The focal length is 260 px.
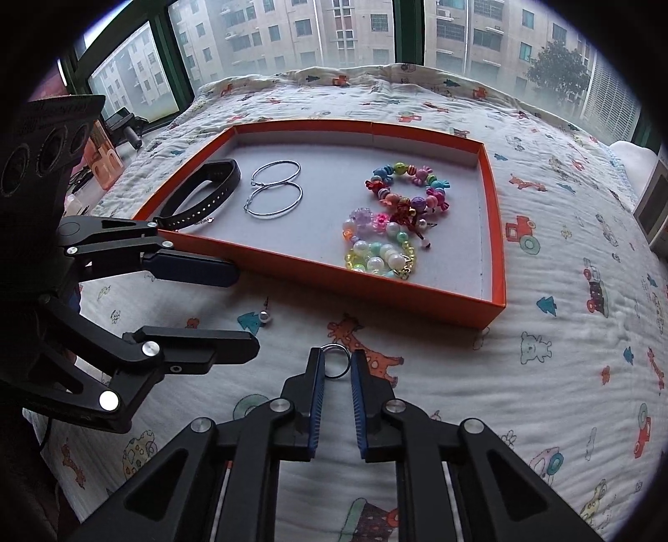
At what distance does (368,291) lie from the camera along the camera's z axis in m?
0.14

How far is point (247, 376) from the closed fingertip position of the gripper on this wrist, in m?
0.05

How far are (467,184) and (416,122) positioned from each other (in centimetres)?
15.3

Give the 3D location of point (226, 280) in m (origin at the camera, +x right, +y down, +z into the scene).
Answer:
(-0.068, -0.005, 0.151)

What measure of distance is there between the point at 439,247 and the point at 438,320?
0.06m

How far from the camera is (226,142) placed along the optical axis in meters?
0.27

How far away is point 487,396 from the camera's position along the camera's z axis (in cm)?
11.1

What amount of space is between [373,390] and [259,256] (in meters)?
0.10

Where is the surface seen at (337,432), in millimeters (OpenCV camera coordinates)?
(1, 71, 112)

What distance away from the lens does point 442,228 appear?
17.5 cm

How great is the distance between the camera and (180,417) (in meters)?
0.12

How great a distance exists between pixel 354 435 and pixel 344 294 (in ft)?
0.26

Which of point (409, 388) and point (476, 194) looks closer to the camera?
point (409, 388)

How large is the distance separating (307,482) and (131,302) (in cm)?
19.5

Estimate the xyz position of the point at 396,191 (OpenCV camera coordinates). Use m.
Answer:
(0.052, -0.082, 0.201)

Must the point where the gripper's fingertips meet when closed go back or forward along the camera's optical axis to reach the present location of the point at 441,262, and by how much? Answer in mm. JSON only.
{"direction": "forward", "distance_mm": 30}

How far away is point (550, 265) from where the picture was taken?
149 millimetres

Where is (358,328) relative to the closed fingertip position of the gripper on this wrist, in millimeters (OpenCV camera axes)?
(12, -14, 12)

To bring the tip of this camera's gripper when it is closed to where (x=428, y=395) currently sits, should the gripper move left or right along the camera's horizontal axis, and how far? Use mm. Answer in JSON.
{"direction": "right", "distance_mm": 46}

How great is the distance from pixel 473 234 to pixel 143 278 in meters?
0.28

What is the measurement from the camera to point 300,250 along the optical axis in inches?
6.93

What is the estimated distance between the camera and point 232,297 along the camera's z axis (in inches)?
6.34

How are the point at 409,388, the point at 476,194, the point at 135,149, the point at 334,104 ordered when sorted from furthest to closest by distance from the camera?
the point at 135,149, the point at 334,104, the point at 476,194, the point at 409,388

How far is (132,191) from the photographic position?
11.46 inches

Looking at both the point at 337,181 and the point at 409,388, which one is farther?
the point at 337,181

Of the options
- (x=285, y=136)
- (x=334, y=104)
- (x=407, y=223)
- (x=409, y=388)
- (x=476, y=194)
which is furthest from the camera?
(x=334, y=104)

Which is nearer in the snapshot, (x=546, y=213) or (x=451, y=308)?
(x=451, y=308)
